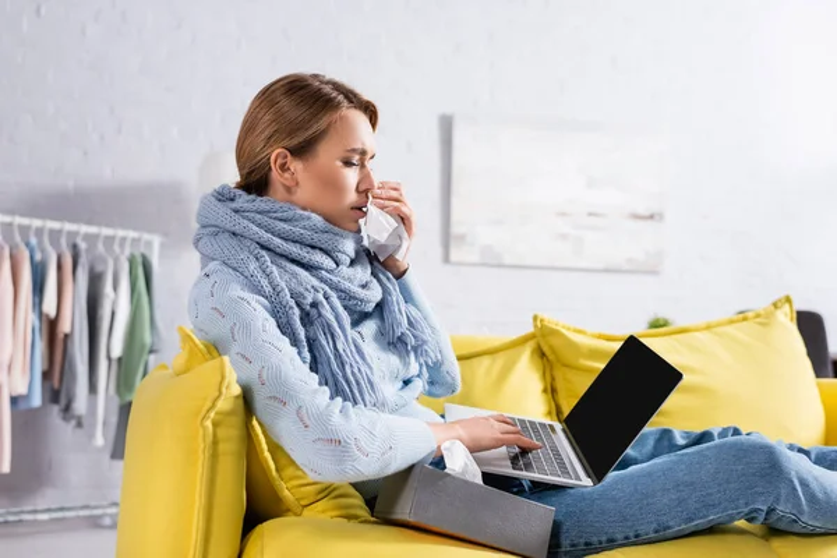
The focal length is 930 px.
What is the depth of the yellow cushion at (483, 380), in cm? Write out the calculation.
Edges: (420, 399), (554, 405)
Real size ≈ 31.4 cm
Size in the image = √((554 - 420)² + (405 - 399)²) = 134 px
Depth = focal length · real size / size in the image = 930 · 31.4 / 134 = 217.9 cm
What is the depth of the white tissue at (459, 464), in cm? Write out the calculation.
Edges: (453, 439), (478, 483)
Real size ≈ 7.8 cm
Size in the image = √((478 - 453)² + (483 - 439)²) = 51 px
Depth = focal length · real size / size in the image = 930 · 7.8 / 51 = 142.2 cm
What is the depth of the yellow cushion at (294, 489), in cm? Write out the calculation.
Edges: (246, 429), (373, 520)
Real size ≈ 24.6 cm
Size in the image = √((373 - 246)² + (520 - 429)²) = 156 px
Depth = focal length · real size / size in the image = 930 · 24.6 / 156 = 146.7 cm
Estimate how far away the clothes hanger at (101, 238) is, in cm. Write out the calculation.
Edges: (101, 226), (100, 252)
Real size ≈ 9.3 cm
Size in the image = √((101 - 100)² + (252 - 226)²) = 26 px
Depth = focal length · real size / size in the image = 930 · 9.3 / 26 = 332.7 cm
